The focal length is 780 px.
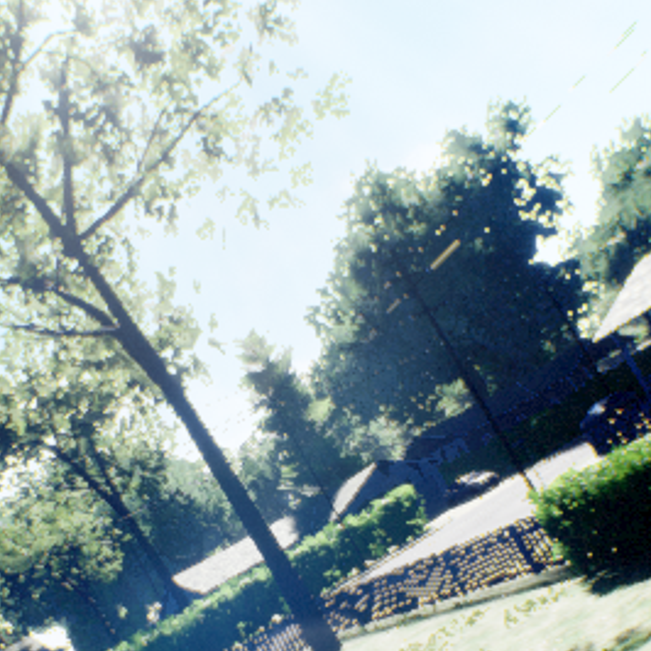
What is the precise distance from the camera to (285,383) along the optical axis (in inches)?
3162

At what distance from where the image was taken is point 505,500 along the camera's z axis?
127 feet

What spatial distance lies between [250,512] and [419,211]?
66895mm

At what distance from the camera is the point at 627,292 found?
36.7 m

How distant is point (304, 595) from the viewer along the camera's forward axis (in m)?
20.8

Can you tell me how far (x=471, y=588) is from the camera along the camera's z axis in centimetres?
1792

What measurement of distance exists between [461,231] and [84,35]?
6780 centimetres

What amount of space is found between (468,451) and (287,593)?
51898mm

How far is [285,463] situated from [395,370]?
1461 cm

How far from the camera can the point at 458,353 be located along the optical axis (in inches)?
3072

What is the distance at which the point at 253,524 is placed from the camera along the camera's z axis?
2124cm

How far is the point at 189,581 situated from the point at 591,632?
49.6m

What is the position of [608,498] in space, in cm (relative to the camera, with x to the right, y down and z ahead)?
(475, 300, 1328)

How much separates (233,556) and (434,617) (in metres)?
43.2

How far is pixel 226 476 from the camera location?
848 inches

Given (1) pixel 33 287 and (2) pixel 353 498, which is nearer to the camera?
(1) pixel 33 287

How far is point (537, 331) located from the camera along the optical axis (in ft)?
261

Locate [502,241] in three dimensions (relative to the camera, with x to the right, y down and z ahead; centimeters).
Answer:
(1592, -674, 7653)

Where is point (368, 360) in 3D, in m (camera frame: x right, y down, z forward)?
(4.00, 4.10, 78.24)
